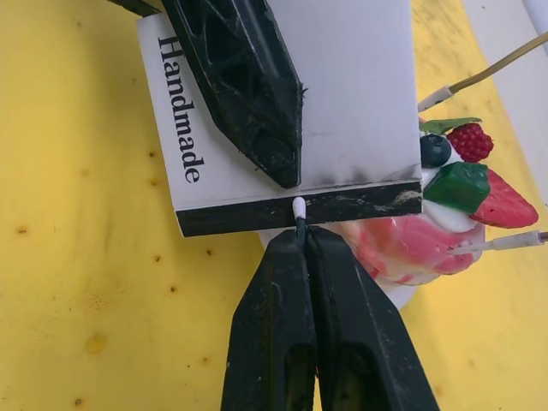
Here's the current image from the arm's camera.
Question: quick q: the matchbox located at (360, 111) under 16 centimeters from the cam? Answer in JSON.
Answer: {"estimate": true}

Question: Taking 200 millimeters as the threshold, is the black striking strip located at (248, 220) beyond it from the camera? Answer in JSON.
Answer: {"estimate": false}

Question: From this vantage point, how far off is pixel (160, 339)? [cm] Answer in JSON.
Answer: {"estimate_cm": 13.7}

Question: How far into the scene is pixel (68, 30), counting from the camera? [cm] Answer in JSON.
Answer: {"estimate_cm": 16.1}

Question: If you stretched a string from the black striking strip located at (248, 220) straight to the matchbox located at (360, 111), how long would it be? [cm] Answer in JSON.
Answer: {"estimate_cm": 4.7}

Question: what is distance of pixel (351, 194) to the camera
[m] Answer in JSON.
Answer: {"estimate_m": 0.098}

